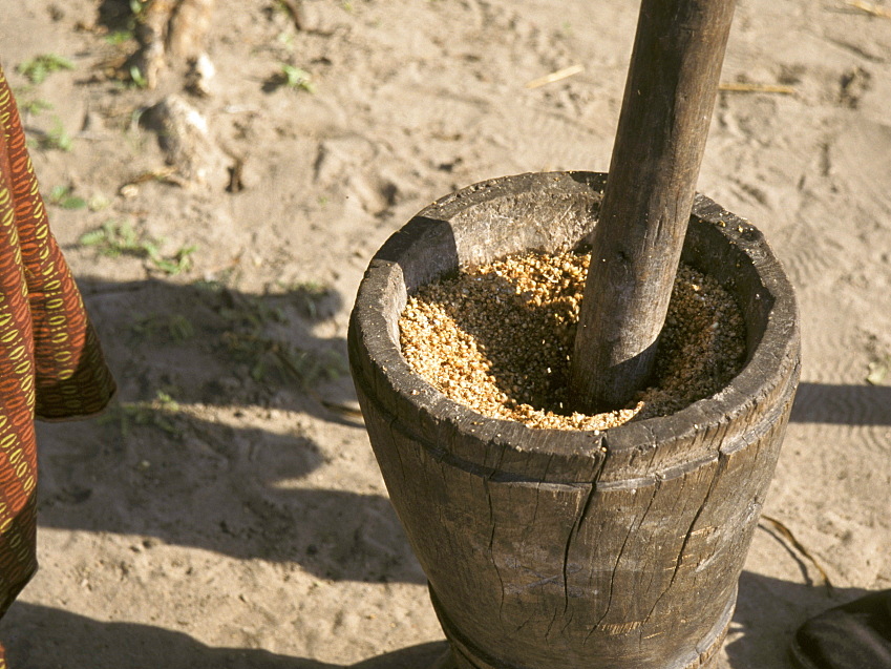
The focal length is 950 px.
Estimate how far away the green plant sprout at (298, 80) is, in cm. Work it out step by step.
Edge pixels: (282, 66), (313, 92)
Real size ≈ 19.5 cm
Apparent size = √((313 − 282)² + (92 − 66)²) = 40 px
Depth = focal length × real size ÷ apparent size = 950 × 19.5 ÷ 40 = 463.1 cm
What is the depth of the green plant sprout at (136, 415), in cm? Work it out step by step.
Edge pixels: (99, 418), (182, 418)
Real size ≈ 29.1 cm
Apparent size = 182 − 99 = 83 px
Depth = focal length × real size ÷ apparent size = 950 × 29.1 ÷ 83 = 333.1 cm
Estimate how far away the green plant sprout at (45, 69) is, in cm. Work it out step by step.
Edge pixels: (17, 70), (72, 64)
Real size ≈ 27.7 cm
Apparent size = √((72 − 17)² + (70 − 64)²) = 55 px
Depth = focal length × real size ÷ apparent size = 950 × 27.7 ÷ 55 = 478.5 cm
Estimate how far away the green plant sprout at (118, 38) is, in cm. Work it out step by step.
Edge pixels: (104, 39), (132, 33)
Real size ≈ 14.5 cm
Apparent size = √((132 − 104)² + (39 − 33)²) = 29 px
Depth = focal length × real size ÷ apparent size = 950 × 14.5 ÷ 29 = 475.0 cm
